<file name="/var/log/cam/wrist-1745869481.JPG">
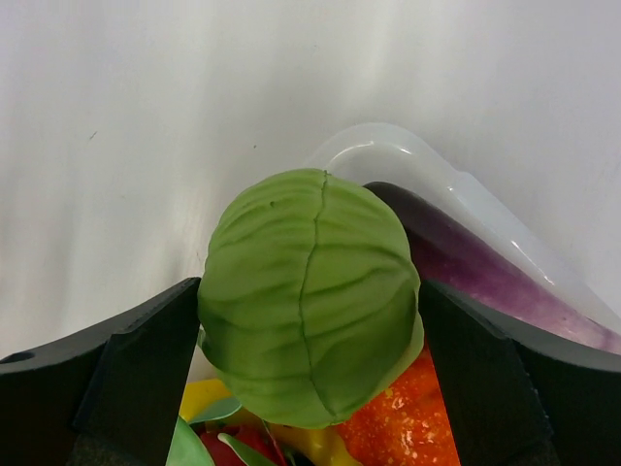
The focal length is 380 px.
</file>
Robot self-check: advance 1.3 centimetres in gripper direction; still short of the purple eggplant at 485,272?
Yes.
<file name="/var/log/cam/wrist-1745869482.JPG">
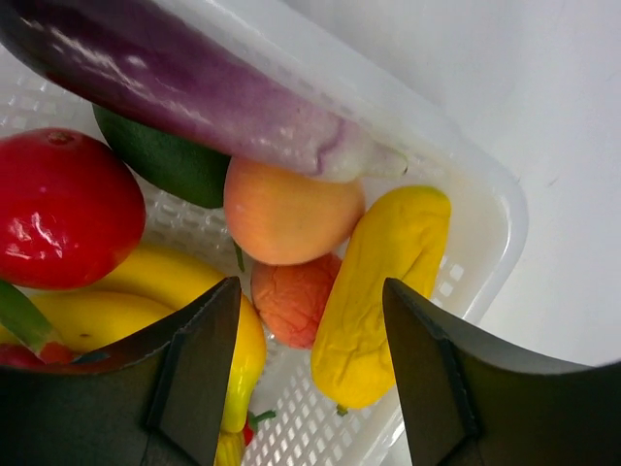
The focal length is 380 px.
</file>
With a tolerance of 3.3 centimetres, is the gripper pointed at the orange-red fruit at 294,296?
No.
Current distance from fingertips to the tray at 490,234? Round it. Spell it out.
Nine centimetres.
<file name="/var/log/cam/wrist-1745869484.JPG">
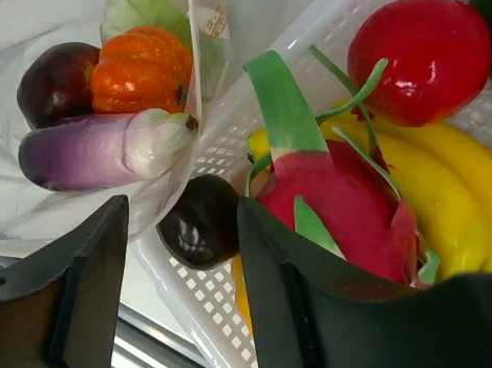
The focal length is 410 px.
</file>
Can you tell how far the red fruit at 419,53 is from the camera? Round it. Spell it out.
Twenty-two centimetres.
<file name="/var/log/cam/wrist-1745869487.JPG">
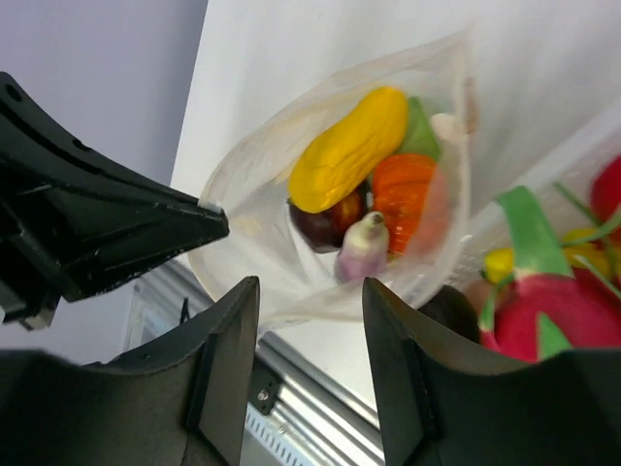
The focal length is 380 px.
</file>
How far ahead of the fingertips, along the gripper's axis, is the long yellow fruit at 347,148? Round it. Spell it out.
Sixteen centimetres.
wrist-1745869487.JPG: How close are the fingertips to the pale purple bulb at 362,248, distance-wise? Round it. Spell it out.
Eleven centimetres.
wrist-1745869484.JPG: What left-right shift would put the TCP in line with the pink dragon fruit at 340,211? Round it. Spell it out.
Right: eight centimetres.
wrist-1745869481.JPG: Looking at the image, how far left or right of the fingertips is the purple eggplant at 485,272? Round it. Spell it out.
Right: eight centimetres.
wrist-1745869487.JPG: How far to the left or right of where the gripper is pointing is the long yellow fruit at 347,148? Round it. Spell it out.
Right: three centimetres.
